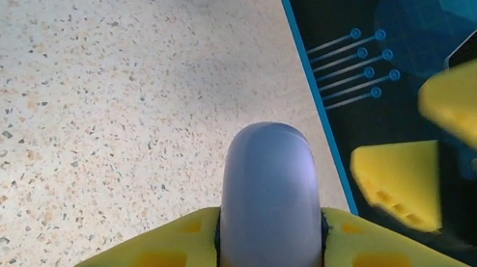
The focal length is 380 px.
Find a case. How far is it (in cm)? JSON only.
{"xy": [268, 200], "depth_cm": 6.8}
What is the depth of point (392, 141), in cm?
64.2
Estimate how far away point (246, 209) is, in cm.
6.8
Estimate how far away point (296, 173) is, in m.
0.07
